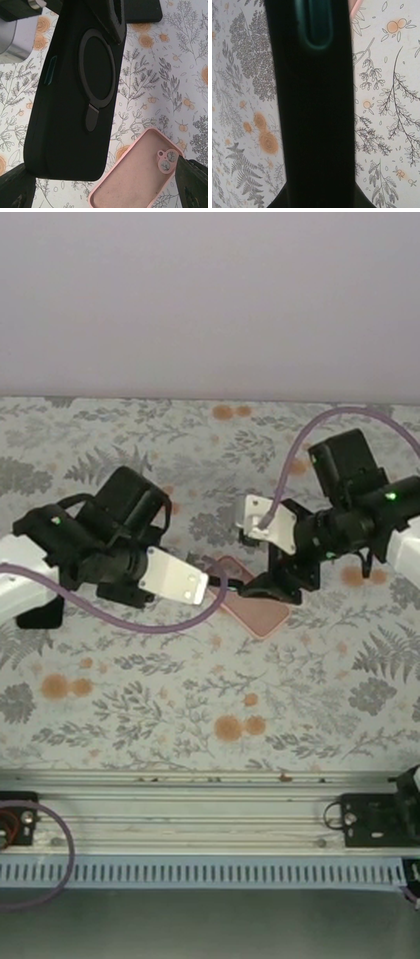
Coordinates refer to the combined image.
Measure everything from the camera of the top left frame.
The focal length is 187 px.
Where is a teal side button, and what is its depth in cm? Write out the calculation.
Location: (50, 75)
Endpoints: (47, 84), (54, 55)
Size in the image = √((54 - 47)² + (84 - 55)²) = 30 px
True size ≈ 1.7 cm
Depth = focal length · true size / size in the image = 187 · 1.7 / 30 = 10.6 cm
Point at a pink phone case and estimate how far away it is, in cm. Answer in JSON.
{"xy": [133, 177], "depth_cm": 27.8}
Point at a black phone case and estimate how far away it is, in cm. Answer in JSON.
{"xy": [69, 112], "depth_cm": 10.7}
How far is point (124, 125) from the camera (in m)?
0.305
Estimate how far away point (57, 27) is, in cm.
10.8
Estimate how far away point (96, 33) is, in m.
0.127
